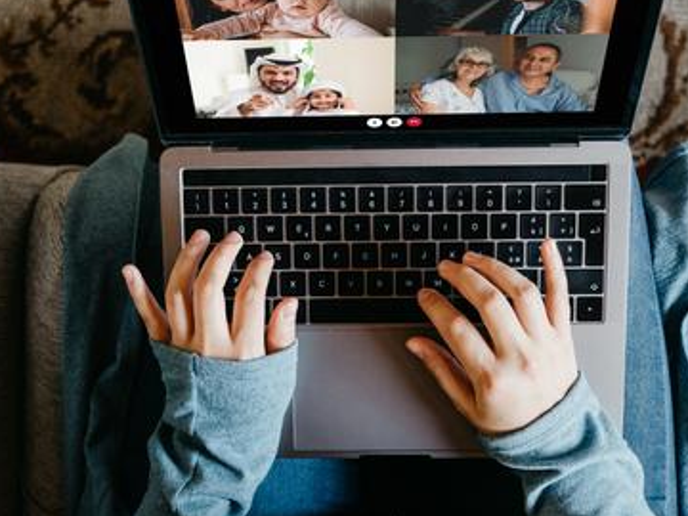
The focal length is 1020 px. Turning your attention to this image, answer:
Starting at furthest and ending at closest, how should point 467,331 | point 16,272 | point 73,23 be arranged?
point 73,23 > point 16,272 > point 467,331

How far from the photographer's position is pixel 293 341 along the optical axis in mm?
862

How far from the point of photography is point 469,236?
88cm

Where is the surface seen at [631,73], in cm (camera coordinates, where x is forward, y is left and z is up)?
(85, -24, 15)

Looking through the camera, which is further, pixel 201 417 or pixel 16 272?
pixel 16 272

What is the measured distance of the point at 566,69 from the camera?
0.85 metres

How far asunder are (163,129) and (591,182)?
1.22 ft

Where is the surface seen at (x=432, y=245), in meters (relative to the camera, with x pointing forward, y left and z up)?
(0.89, -0.08, 0.01)

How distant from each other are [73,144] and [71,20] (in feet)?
0.49

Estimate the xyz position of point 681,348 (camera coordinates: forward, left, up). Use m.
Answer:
(0.95, -0.32, -0.08)

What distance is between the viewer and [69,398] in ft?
3.19

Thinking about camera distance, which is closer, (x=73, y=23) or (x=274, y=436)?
(x=274, y=436)

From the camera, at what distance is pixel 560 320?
0.83 m

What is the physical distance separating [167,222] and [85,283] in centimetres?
14

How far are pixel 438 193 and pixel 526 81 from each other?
0.39 feet

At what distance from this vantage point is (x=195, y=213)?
2.93 feet

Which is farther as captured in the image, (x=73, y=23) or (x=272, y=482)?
(x=73, y=23)

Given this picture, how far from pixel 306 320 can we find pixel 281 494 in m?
0.18

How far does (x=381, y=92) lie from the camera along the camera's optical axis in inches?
34.4

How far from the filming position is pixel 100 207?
3.24 feet

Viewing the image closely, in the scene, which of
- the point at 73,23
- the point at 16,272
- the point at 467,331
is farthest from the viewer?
the point at 73,23

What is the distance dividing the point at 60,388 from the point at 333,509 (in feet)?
0.99

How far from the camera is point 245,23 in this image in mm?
843
